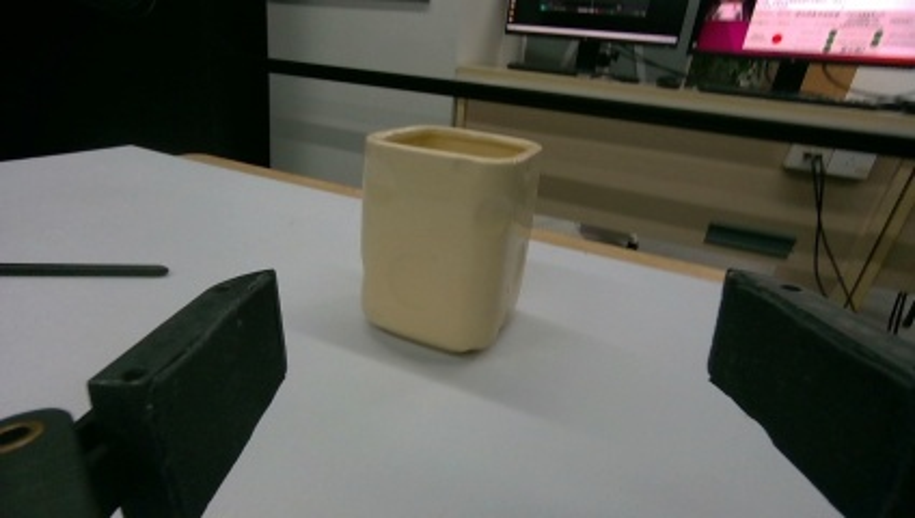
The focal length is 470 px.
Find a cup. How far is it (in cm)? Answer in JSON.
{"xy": [449, 236], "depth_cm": 22.4}
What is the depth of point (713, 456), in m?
0.20
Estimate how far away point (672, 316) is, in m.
0.32
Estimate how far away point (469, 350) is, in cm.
25.2
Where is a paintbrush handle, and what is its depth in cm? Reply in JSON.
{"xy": [83, 268], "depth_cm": 29.7}
